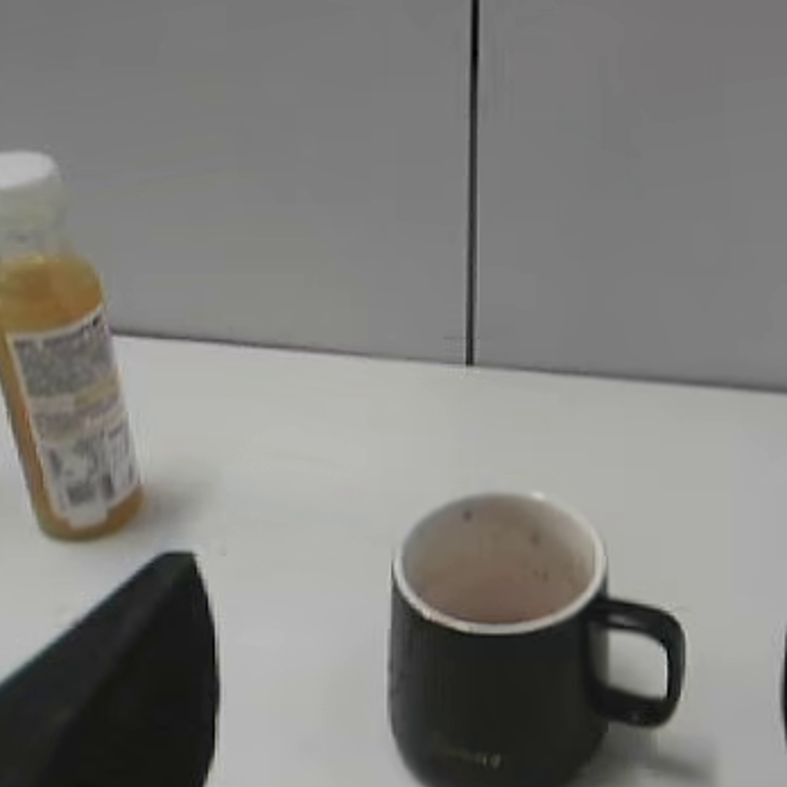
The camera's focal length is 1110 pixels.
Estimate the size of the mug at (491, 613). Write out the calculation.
Physical size ≈ 11.3 cm
Endpoints: (428, 517), (588, 763)
Size in the image = √((588 - 428)² + (763 - 517)²) = 293 px
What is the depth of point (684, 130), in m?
0.581
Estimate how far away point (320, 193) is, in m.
0.632
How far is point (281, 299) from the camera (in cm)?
67.8
